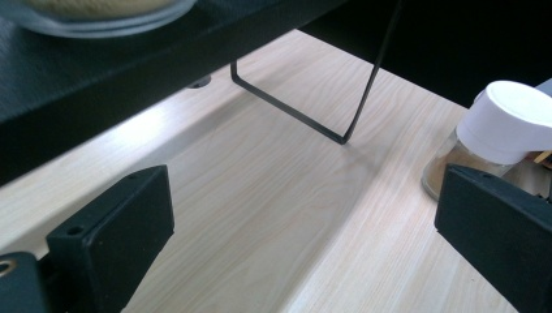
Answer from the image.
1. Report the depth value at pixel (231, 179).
about 0.295 meters
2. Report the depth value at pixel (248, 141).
about 0.334 meters
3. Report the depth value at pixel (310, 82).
about 0.430 meters
